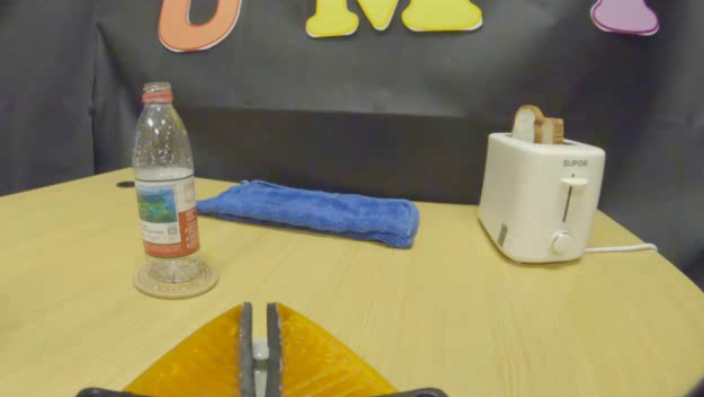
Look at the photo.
Q1. how far is the round coaster near <175, 282> from pixel <237, 255> in real life
[centimetres]
A1. 10.7

Q2. How far from the camera would you say pixel <480, 128> is? [centimetres]
A2. 62.2

Q3. What's the z-distance of the folded blue towel near <318, 212> from the camera? [centimetres]
A3. 55.6

Q4. Which has more distance from the camera: the white toaster near <541, 197> or the round coaster near <175, 282>?
A4. white toaster

Q5. How far away from the viewer does pixel <463, 267> sit? [centimetres]
A5. 43.6

